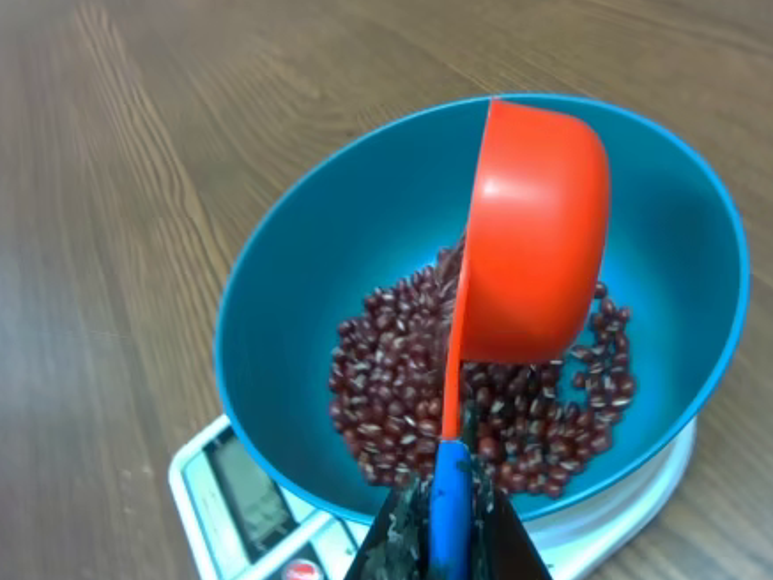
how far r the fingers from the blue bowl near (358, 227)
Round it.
It measures 17 cm.

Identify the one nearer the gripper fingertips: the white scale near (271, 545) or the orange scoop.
It would be the orange scoop.

